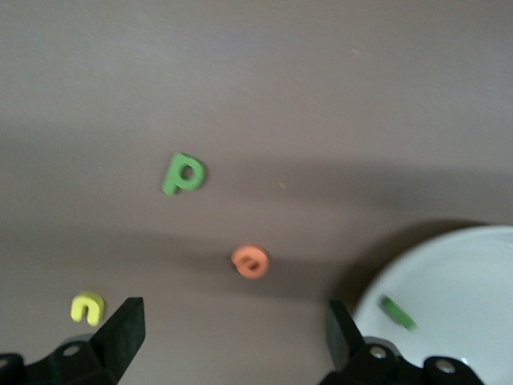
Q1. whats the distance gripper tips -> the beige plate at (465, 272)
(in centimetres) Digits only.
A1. 18.9

